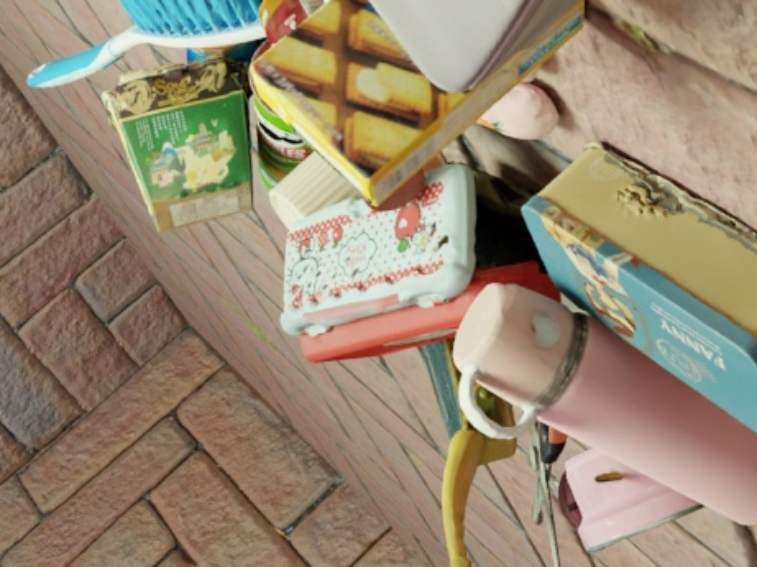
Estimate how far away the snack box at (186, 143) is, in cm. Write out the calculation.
Edges: (169, 65), (199, 222)
True size ≈ 12.5 cm
Size in pixels = √((199 − 169)² + (222 − 65)²) = 160 px
Focal length ≈ 1510 px
Depth = focal length × true size / size in pixels = 1510 × 12.5 / 160 = 118.0 cm
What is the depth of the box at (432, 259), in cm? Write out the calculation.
Edges: (284, 291), (557, 291)
True size ≈ 17.4 cm
Size in pixels = 557 − 284 = 273 px
Depth = focal length × true size / size in pixels = 1510 × 17.4 / 273 = 96.2 cm
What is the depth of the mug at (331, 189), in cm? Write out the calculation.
Edges: (268, 198), (443, 161)
True size ≈ 13.1 cm
Size in pixels = √((443 − 268)² + (198 − 161)²) = 179 px
Depth = focal length × true size / size in pixels = 1510 × 13.1 / 179 = 110.5 cm
